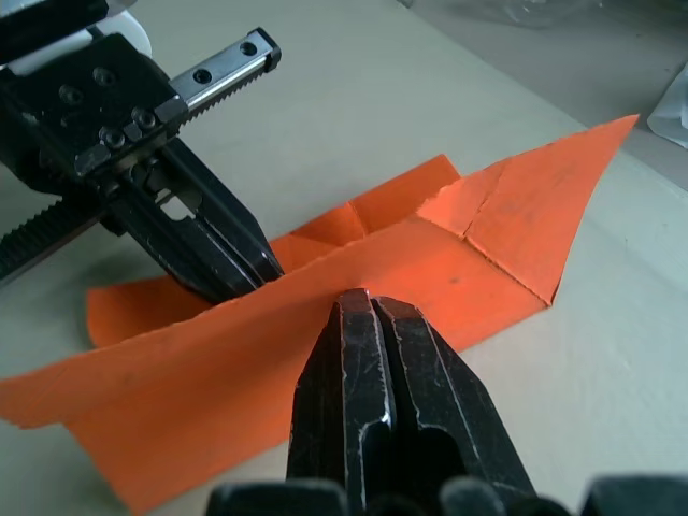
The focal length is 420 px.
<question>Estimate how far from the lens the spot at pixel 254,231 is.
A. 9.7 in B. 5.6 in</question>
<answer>B</answer>
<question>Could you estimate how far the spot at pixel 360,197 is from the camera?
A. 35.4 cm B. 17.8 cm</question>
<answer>B</answer>
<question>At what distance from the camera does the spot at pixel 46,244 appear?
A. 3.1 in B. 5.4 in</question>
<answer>B</answer>
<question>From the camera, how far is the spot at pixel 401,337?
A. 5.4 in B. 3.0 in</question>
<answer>B</answer>
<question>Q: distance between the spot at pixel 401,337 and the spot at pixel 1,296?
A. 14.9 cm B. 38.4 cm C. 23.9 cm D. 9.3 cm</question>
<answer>A</answer>
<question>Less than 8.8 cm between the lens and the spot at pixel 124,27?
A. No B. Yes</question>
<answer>A</answer>
